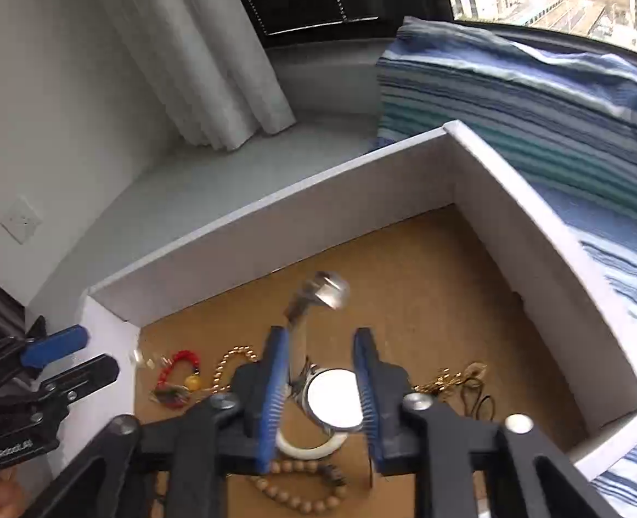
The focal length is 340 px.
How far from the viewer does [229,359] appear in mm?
333

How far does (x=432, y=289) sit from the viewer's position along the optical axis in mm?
303

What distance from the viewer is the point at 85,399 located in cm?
27.5

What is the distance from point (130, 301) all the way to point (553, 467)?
0.410 metres

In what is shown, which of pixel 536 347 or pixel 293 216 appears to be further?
pixel 293 216

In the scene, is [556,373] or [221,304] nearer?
[556,373]

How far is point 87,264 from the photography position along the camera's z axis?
23.67 inches

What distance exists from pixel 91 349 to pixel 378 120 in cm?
53.1

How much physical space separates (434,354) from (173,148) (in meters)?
0.768

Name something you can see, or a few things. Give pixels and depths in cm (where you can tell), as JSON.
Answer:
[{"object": "box", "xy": [532, 208], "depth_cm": 20.6}, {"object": "wall socket", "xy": [20, 220]}, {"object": "wristwatch", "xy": [332, 397]}]

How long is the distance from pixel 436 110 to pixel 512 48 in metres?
0.135

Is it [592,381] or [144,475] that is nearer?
[144,475]

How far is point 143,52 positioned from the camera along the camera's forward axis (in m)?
0.526

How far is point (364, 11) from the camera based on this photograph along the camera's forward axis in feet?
1.522

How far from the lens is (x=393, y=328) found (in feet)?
0.964

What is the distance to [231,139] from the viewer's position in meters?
0.602

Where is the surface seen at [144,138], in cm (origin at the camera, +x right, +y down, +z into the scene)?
(-45.8, -31.2, 75.9)

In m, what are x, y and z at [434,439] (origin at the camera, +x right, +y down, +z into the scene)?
(0.026, 0.041, 0.064)
